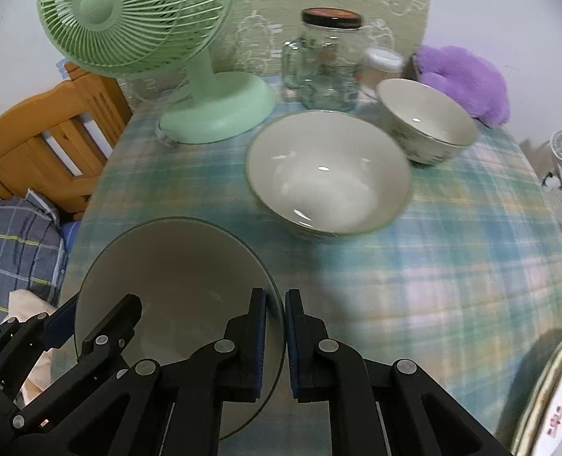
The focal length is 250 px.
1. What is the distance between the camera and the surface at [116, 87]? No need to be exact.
35 cm.
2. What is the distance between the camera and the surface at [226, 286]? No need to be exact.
14 cm.
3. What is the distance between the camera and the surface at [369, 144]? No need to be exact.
20 cm.
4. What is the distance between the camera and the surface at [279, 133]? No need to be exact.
20 cm.
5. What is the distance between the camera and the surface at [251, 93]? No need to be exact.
31 cm.
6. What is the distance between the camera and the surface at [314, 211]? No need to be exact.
22 cm.
